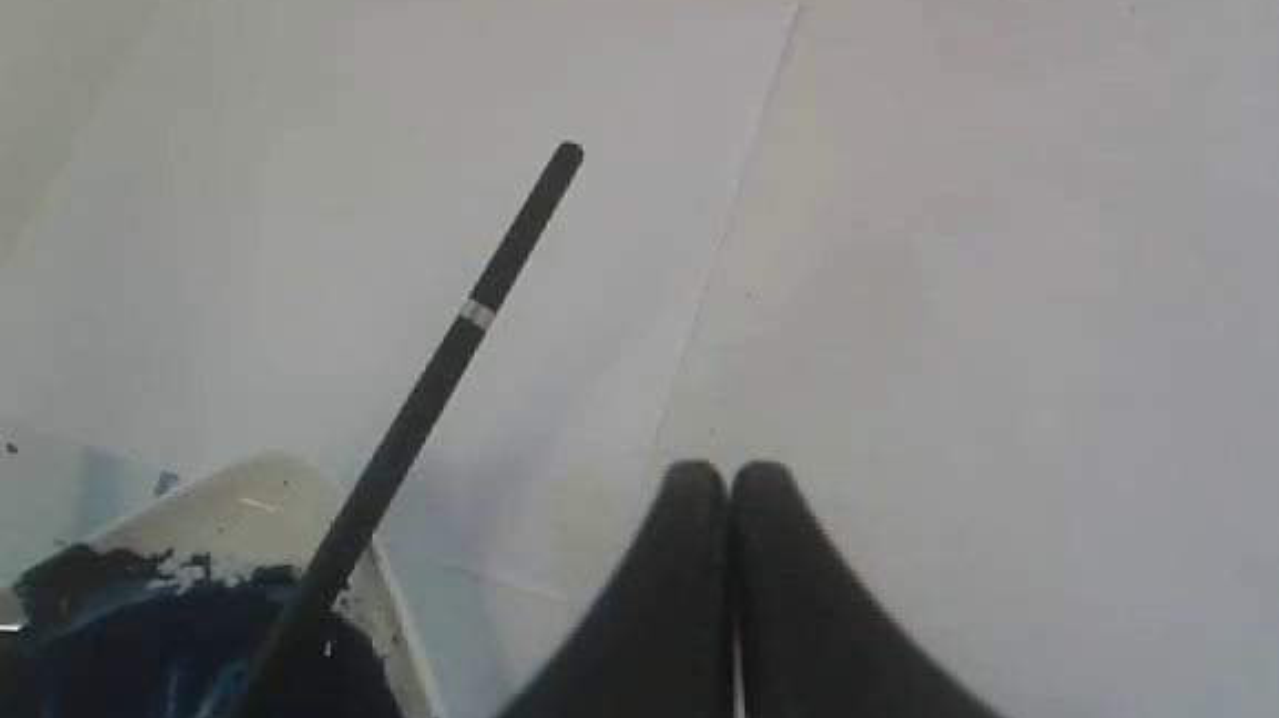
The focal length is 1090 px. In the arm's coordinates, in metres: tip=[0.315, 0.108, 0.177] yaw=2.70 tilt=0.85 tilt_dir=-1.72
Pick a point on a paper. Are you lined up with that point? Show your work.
Paper: pixel (249, 258)
Going straight down, the gripper lands at: (919, 690)
Gap right in the picture ≈ -0.236 m
Gap up in the picture ≈ 0.152 m
Picture right, in the arm's axes = (cos(yaw), sin(yaw)) = (cos(2.70), sin(2.70)) = (-0.904, 0.427)
Picture up, in the arm's axes = (-sin(yaw), cos(yaw)) = (-0.427, -0.904)
Move = gap right × picture right + gap up × picture up = -0.236 × (-0.904, 0.427) + 0.152 × (-0.427, -0.904) = (0.148, -0.238) m
New position = tip + move = (0.315, 0.108) + (0.148, -0.238) = (0.463, -0.130) m
Distance to move = √(0.148² + (-0.238)²) = 0.280 m
Lined up (within 0.02 m)? 0.280 ≥ 0.02, so no
